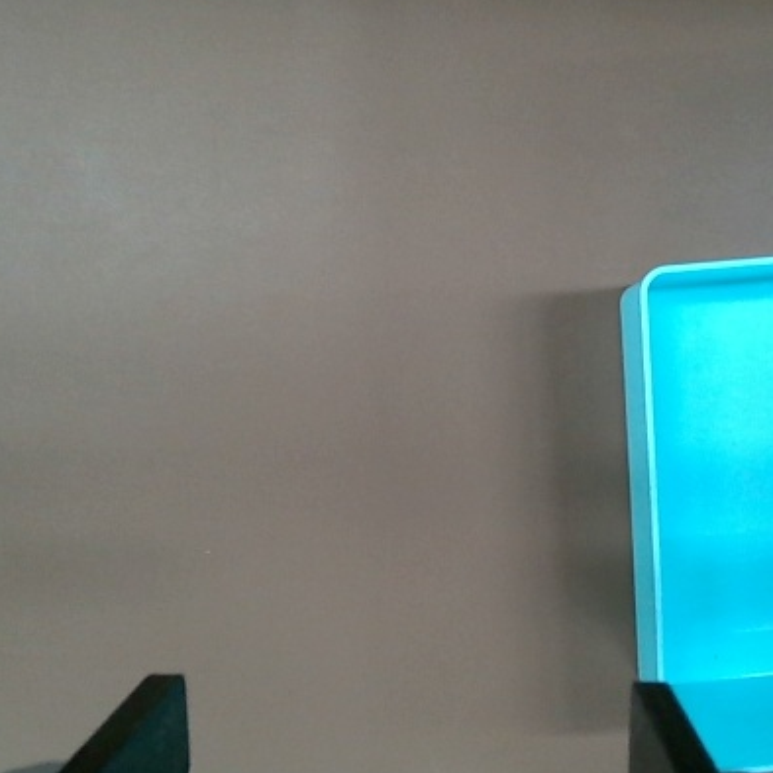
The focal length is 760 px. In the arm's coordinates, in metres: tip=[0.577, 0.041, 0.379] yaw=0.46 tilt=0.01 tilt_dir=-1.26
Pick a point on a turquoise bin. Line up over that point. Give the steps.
Turquoise bin: pixel (642, 454)
Where the gripper would land: (446, 433)
Error right in the picture: about 0.127 m
Error up in the picture: about -0.006 m
Picture right, in the arm's axes = (cos(yaw), sin(yaw)) = (cos(0.46), sin(0.46)) = (0.896, 0.444)
Picture up, in the arm's axes = (-sin(yaw), cos(yaw)) = (-0.444, 0.896)
Move = error right * picture right + error up * picture up = 0.127 * (0.896, 0.444) + (-0.006) * (-0.444, 0.896) = (0.116, 0.051) m
Target = tip + move = (0.577, 0.041) + (0.116, 0.051) = (0.693, 0.092) m
Length of the move = sqrt(0.116^2 + 0.051^2) = 0.127 m
Lined up before moving (within 0.02 m)? 0.127 >= 0.02, so no
